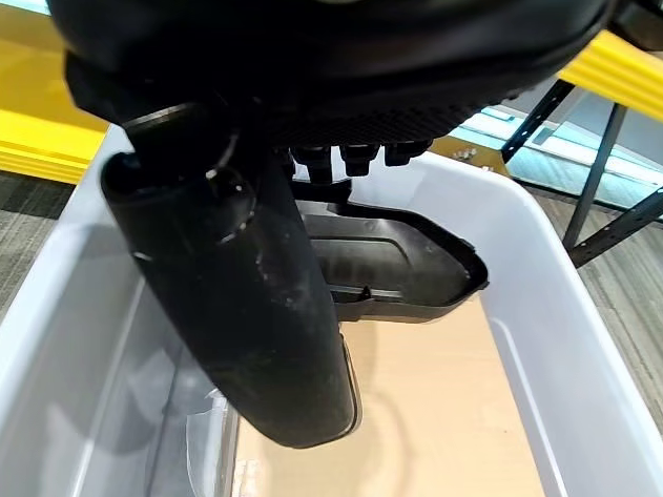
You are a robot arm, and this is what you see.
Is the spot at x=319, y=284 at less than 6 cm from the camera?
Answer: no
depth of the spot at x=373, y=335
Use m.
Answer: 0.292 m
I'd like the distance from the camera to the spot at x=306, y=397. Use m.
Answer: 0.082 m
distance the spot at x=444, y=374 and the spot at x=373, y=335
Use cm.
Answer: 7.2 cm
